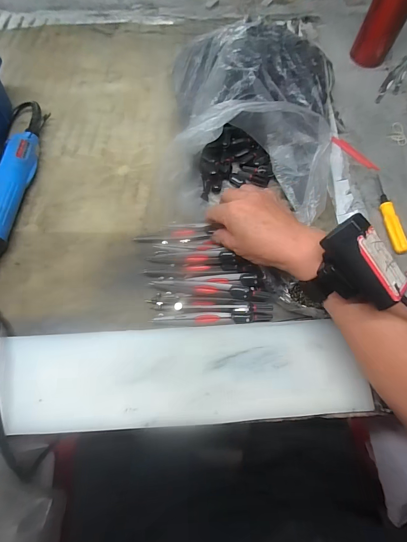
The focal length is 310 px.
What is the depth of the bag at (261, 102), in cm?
39.8
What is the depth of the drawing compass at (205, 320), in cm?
33.3
